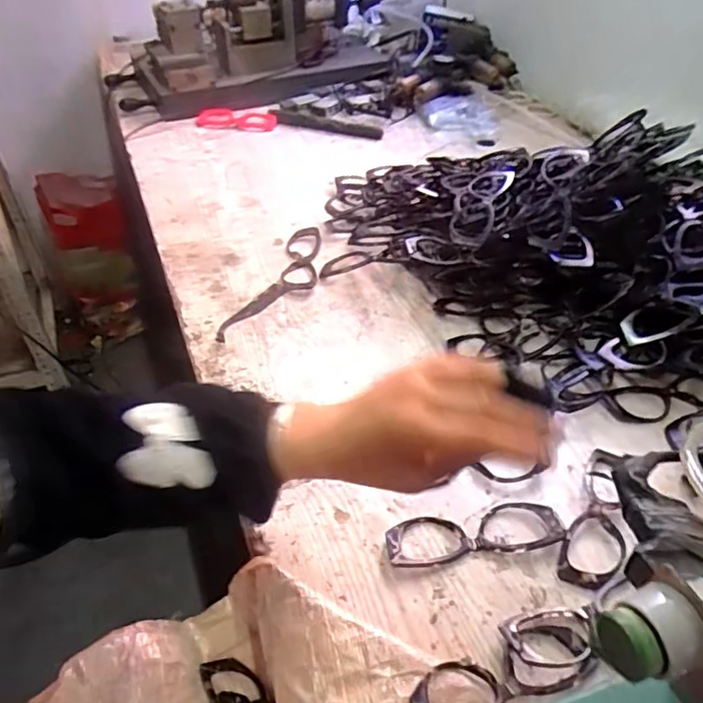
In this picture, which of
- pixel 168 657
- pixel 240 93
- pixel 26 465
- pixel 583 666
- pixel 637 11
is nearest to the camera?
pixel 26 465

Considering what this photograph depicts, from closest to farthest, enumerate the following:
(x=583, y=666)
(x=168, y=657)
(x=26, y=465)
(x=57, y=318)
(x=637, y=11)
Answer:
(x=26, y=465) → (x=583, y=666) → (x=168, y=657) → (x=637, y=11) → (x=57, y=318)

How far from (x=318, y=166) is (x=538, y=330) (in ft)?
1.748

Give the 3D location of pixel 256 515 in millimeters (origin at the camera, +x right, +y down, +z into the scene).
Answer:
(-68, 118, 415)

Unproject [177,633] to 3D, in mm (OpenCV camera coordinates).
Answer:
(-154, 250, 504)

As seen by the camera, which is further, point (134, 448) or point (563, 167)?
point (563, 167)

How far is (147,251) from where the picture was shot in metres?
1.616

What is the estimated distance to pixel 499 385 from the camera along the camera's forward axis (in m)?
0.367

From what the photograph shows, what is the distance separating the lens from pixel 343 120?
1205 mm

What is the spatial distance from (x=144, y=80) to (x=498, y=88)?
0.737m

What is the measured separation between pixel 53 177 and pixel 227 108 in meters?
0.689

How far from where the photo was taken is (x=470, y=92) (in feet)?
4.229

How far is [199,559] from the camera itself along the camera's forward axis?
1.327 m

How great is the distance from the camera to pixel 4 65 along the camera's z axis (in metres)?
1.380

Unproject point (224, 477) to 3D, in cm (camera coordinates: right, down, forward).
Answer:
(-8.4, 8.4, 38.6)

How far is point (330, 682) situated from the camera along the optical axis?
1.283ft

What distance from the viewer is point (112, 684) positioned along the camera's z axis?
419 mm

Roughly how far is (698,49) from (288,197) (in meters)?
0.977

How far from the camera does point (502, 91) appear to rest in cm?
132.2

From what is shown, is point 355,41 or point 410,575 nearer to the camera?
point 410,575

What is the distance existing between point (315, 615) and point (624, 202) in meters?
0.594

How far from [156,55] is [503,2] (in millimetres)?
776

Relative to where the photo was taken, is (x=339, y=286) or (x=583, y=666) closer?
(x=583, y=666)
